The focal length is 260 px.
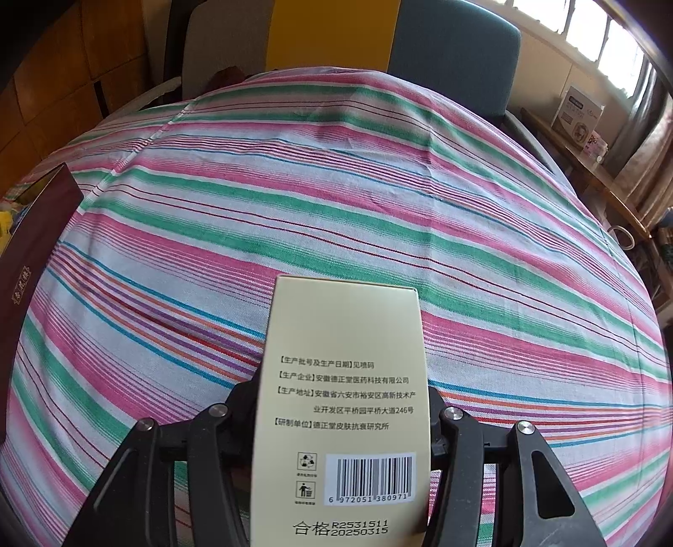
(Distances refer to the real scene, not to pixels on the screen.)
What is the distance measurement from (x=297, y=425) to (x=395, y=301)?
5.0 cm

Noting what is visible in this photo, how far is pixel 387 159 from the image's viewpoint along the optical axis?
0.699 feet

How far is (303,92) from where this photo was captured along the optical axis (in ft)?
0.763

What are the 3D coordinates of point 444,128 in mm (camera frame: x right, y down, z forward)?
(124, -185, 228)

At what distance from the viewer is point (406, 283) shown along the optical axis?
0.149 m

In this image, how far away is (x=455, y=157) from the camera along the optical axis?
0.744 feet

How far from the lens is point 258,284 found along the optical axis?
140mm

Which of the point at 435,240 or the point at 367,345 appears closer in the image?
the point at 367,345

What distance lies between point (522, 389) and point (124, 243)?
0.950ft

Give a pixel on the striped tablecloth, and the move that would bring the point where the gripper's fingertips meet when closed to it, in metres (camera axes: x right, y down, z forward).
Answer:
(379,189), offset (0.035, -0.119, 0.062)

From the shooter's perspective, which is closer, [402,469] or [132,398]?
[402,469]

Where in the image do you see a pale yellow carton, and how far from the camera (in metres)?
[343, 378], 0.071 metres

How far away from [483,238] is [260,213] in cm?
17.0

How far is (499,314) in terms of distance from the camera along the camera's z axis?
0.144 metres

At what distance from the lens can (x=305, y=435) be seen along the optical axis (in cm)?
6.1

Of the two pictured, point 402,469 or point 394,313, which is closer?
point 402,469

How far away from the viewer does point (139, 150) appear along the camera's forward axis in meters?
0.218

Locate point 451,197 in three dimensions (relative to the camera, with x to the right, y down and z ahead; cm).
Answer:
(10.2, -8.3, 19.7)

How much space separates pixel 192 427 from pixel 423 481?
72 mm
